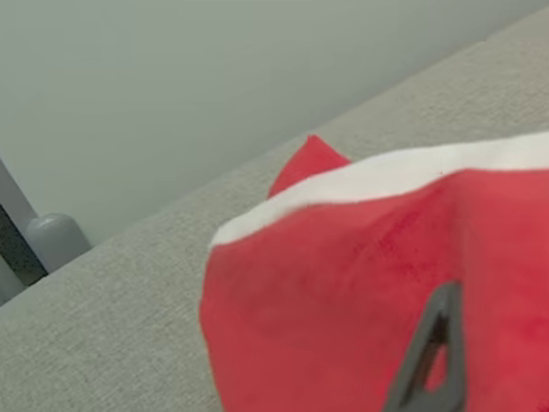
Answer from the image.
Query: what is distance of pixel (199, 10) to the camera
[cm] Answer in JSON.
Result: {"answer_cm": 64.7}
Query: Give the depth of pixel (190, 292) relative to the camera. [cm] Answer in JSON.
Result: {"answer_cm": 29.7}
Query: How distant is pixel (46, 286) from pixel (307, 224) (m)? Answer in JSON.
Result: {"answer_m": 0.252}
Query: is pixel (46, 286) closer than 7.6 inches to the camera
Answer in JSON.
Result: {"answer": false}
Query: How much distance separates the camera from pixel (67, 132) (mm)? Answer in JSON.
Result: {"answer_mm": 634}
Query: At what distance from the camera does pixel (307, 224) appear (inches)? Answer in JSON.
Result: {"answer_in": 6.0}
